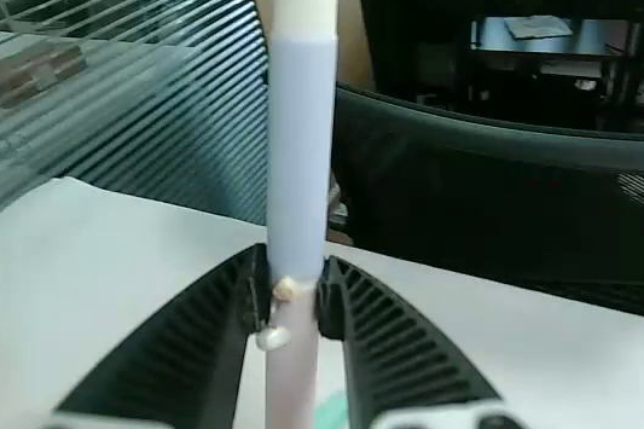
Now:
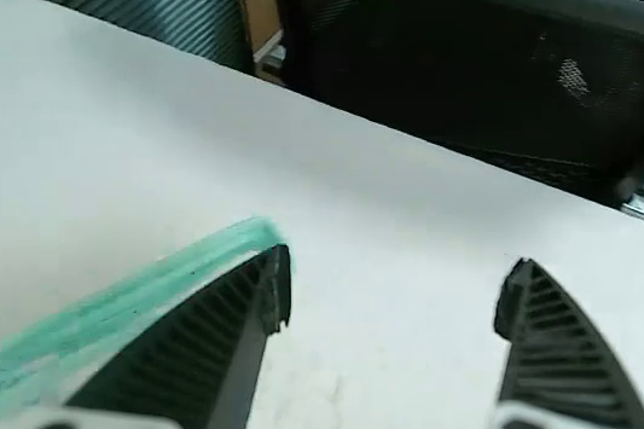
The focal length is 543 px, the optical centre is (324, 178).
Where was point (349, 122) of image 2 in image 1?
[412, 269]
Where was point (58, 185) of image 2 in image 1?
hidden
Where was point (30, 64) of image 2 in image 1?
[133, 254]
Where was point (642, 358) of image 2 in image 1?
out of view
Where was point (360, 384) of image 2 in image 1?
out of view
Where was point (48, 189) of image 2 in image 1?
hidden
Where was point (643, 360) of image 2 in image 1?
out of view
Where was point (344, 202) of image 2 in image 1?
hidden
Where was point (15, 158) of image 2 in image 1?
hidden
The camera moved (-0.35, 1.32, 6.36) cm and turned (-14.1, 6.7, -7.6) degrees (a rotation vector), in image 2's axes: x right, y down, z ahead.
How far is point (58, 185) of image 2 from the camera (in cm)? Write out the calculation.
Same point in image 1: hidden, so can't triangulate
Depth by eye: about 45.6 cm
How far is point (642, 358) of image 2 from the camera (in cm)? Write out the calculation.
Same point in image 1: out of view, so can't triangulate
Depth by eye: about 38.3 cm
